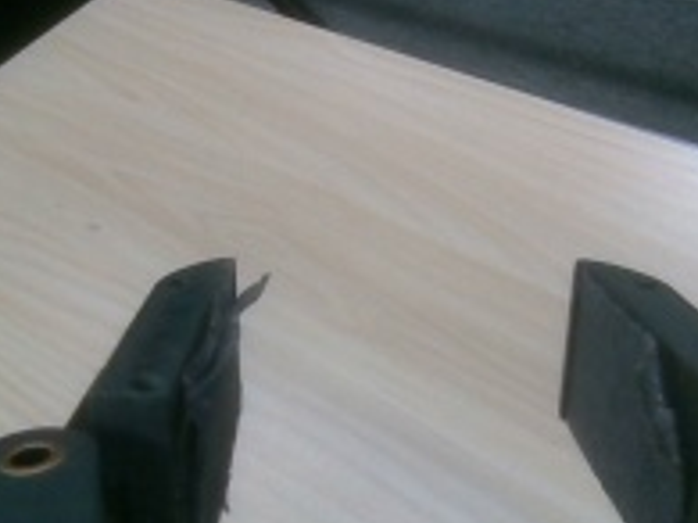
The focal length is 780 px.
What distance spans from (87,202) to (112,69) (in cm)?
12.5

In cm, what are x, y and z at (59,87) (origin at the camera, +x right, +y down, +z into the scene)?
(-19.7, -11.8, 52.5)

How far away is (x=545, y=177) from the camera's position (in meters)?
0.409

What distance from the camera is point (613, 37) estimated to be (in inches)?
57.53

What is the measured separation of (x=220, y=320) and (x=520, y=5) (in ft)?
5.278

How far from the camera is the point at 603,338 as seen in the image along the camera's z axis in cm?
9.0

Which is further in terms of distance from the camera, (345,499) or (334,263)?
(334,263)

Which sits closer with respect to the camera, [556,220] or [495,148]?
[556,220]

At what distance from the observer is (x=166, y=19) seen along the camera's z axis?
1.826 feet

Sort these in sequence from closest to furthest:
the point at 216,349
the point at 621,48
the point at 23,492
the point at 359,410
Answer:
the point at 23,492 < the point at 216,349 < the point at 359,410 < the point at 621,48

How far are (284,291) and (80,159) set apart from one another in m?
0.176

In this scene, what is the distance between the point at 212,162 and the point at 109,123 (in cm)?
8.7

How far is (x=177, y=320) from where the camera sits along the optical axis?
8.1 centimetres

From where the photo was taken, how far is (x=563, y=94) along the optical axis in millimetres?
1413

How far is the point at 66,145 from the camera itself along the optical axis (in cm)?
48.5

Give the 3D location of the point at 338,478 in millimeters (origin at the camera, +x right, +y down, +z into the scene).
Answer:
(-5, 90, 321)

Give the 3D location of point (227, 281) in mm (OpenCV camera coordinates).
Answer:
(-14, 2, 92)

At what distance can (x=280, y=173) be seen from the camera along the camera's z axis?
0.440m

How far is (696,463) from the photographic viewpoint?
0.236ft

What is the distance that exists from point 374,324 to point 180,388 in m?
0.297

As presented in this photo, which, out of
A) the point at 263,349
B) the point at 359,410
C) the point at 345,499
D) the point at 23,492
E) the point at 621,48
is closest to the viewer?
the point at 23,492

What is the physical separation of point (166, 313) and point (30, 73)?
51.9 centimetres
